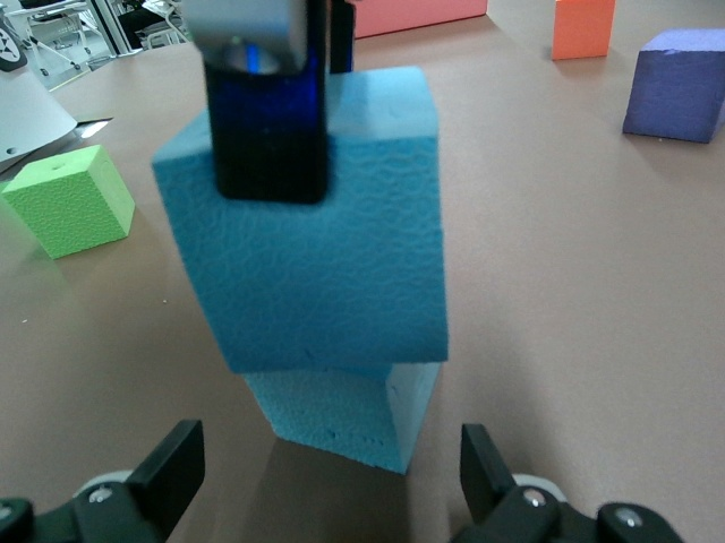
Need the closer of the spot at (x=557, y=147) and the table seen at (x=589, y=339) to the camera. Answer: The table seen at (x=589, y=339).
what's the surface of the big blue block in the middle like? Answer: it has a bumpy, wrinkled texture, a bit like leather.
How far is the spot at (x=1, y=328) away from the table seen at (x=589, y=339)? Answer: ~13.8 inches.
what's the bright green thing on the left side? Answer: it's a green block sitting on the table.
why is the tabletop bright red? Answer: it isn't, it's a brownish tan
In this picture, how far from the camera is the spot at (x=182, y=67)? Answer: ~33.7 inches.
